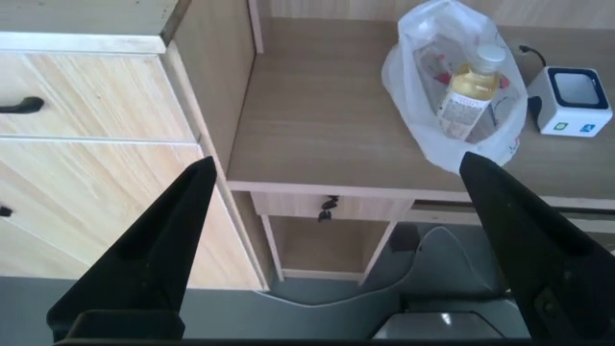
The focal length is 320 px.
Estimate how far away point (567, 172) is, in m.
0.52
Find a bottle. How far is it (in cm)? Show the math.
Location: (475, 82)
Edges: (451, 78), (490, 102)
Size in the image = √((490 - 451)² + (102 - 78)²) = 46 px
Physical size ≈ 6.2 cm
Depth = focal length × physical size / size in the image = 320 × 6.2 / 46 = 43.1 cm
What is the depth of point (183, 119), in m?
0.37
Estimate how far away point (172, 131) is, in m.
0.39
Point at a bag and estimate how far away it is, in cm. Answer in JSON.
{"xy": [443, 28], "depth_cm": 60.2}
